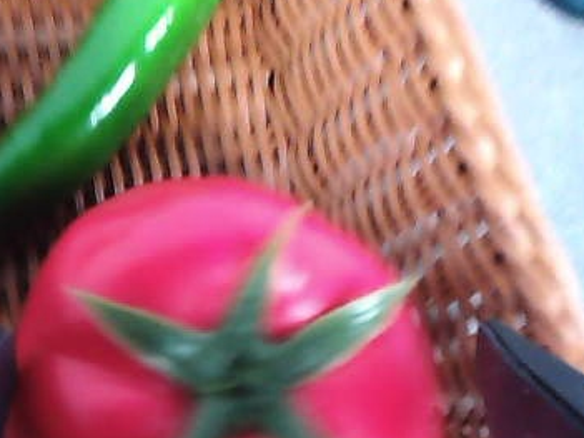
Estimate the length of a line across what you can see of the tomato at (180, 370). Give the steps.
True size ≈ 6.7 cm
Endpoints: (19, 370), (433, 370)
Apparent size = 433 - 19 = 414 px
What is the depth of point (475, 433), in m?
0.164
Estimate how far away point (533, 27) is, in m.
0.257
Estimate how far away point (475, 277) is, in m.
0.162
